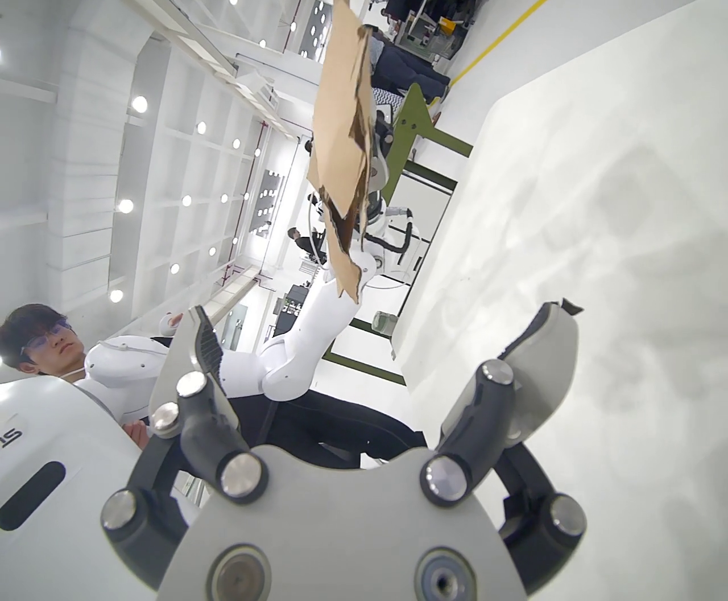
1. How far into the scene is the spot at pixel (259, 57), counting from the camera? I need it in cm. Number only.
452.9
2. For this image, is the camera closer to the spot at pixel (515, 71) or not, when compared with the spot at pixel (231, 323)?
Yes
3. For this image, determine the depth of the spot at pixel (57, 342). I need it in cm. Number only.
72.9
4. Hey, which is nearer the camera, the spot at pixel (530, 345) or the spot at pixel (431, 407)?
spot at pixel (530, 345)
